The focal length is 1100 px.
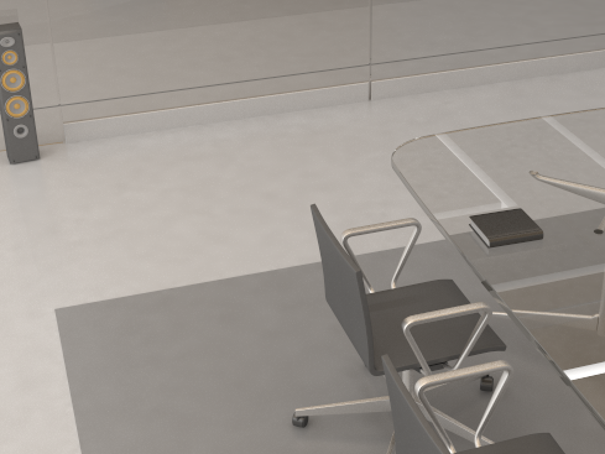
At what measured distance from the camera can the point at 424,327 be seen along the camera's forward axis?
3.53 metres

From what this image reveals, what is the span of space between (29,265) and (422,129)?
2.24m

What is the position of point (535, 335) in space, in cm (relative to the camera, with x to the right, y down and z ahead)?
(63, 29, 298)

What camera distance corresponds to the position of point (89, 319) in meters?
4.35

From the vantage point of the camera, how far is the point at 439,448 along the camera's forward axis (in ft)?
8.14

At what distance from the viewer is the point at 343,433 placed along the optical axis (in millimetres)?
3740

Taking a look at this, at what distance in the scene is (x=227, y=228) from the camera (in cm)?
497

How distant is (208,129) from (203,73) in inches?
11.9

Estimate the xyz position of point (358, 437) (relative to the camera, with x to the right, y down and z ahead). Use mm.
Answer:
(187, 704, 3722)

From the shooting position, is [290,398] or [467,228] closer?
[467,228]

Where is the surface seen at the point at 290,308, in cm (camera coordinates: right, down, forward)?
(-5, 32, 439)

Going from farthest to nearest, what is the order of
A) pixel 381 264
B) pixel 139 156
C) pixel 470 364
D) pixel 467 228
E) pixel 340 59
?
1. pixel 340 59
2. pixel 139 156
3. pixel 381 264
4. pixel 470 364
5. pixel 467 228

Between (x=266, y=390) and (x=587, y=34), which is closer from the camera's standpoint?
(x=266, y=390)

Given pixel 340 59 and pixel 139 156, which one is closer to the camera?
pixel 139 156

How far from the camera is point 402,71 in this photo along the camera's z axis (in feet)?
20.3

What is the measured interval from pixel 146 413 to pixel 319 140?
229 cm

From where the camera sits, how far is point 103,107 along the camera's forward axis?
18.9ft

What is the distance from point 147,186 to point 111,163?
1.08 feet

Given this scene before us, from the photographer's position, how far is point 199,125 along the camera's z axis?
595 centimetres

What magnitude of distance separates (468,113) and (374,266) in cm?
170

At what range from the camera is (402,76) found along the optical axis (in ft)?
20.3

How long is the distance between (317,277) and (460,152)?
94cm

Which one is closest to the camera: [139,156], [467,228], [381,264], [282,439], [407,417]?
[407,417]
